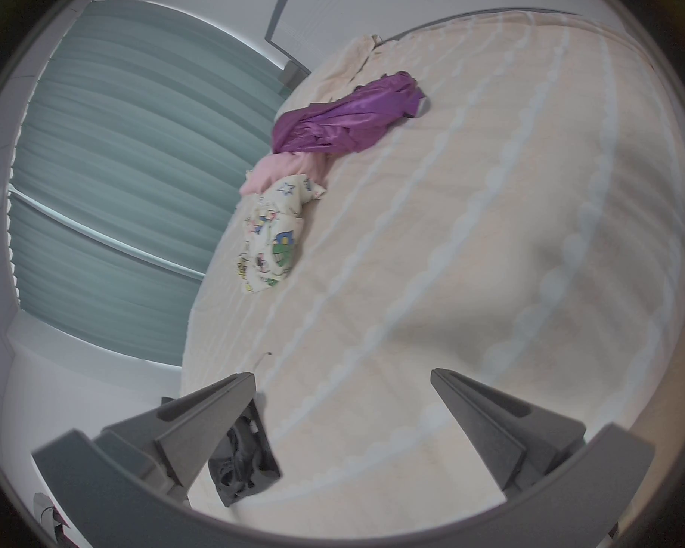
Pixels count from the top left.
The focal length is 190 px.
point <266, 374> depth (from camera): 0.255 m
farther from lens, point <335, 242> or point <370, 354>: Point <335, 242>
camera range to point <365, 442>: 0.125 m
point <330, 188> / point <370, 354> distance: 0.254 m
